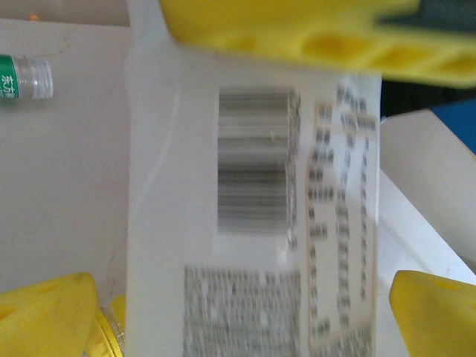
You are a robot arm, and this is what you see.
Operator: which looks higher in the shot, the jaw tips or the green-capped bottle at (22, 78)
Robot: the green-capped bottle at (22, 78)
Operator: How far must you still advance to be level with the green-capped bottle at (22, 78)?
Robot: 8.6 in
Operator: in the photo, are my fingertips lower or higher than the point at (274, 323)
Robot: higher
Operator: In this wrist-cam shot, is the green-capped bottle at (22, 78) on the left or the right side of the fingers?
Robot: left
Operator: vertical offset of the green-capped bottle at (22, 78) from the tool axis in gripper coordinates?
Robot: up: 1.5 in
